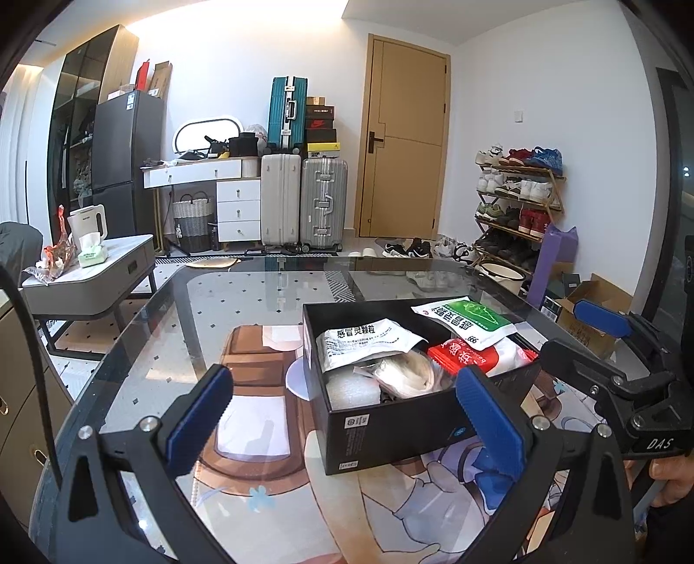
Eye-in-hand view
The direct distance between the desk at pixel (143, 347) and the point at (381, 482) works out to 0.29 meters.
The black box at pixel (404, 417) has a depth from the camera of 0.14 meters.
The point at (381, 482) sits 0.15 meters from the camera.
